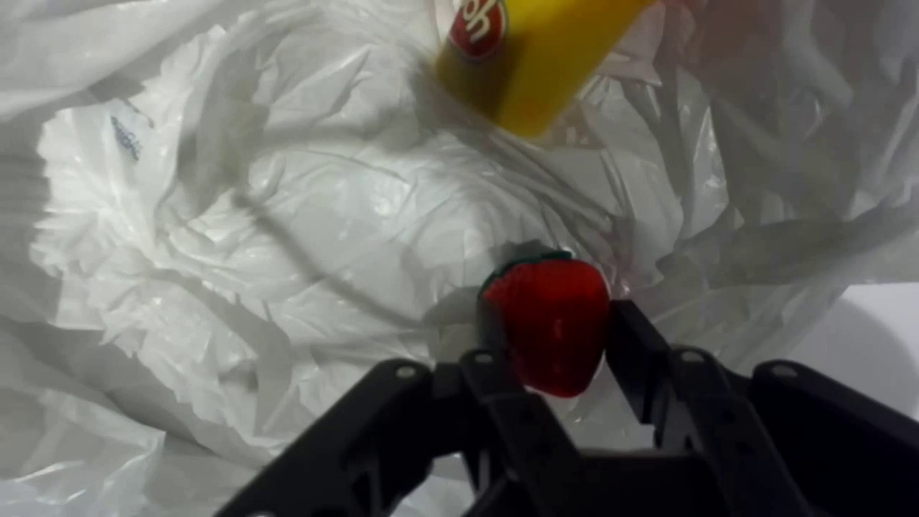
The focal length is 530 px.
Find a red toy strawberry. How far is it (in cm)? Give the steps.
Pixel: (556, 286)
Opposite edges: (479, 310), (606, 331)
Apparent span = √((606 − 479)² + (331 − 310)²) = 129 px
True span ≈ 3.8 cm
Distance = focal length × true span / apparent span = 530 × 3.8 / 129 = 15.6 cm
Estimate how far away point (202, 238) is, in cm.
17.8
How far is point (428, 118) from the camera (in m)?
0.16
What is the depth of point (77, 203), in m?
0.18
